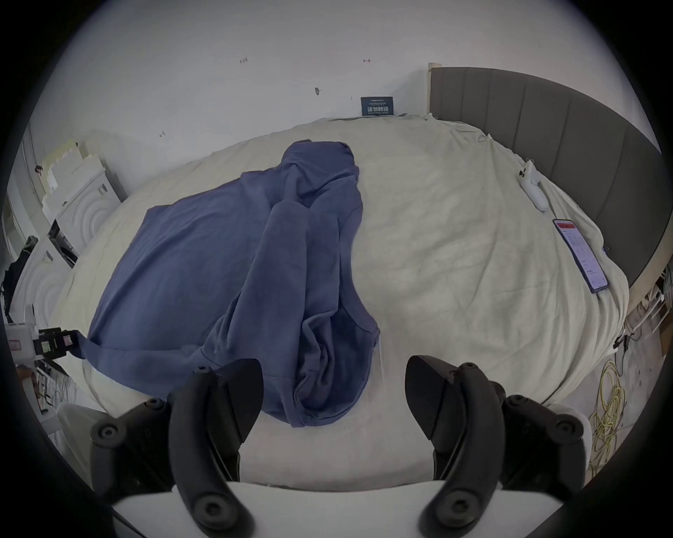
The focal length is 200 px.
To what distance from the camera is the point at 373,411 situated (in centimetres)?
13.1

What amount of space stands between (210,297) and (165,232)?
0.265 m

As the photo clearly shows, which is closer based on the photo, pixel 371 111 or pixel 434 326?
pixel 434 326

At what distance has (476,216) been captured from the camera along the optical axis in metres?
0.246

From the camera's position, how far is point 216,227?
0.980ft

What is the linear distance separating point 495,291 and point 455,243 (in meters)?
0.079

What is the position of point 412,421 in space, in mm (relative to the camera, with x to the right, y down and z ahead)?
(60, 121, 121)

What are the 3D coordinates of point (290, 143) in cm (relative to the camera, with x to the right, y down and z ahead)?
(-15.3, -40.8, 55.3)

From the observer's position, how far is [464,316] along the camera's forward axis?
16.7cm

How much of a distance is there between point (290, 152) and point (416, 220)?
25.9 centimetres

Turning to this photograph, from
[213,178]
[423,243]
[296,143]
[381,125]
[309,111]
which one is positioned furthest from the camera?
[309,111]

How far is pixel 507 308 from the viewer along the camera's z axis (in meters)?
0.160

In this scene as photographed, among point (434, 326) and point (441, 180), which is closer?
point (434, 326)

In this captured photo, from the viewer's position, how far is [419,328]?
0.168m

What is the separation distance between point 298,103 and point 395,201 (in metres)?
0.951

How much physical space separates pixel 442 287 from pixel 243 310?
0.185 meters

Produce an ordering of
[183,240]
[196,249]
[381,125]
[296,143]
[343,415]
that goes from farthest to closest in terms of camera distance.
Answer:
[381,125] → [296,143] → [183,240] → [196,249] → [343,415]

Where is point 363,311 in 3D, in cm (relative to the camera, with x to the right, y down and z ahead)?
(2.5, 3.9, 18.1)

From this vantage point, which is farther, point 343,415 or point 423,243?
point 423,243

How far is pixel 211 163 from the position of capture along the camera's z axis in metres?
0.614

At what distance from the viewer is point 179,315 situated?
197mm

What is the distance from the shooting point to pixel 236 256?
0.247 metres

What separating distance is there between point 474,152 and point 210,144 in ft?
4.136
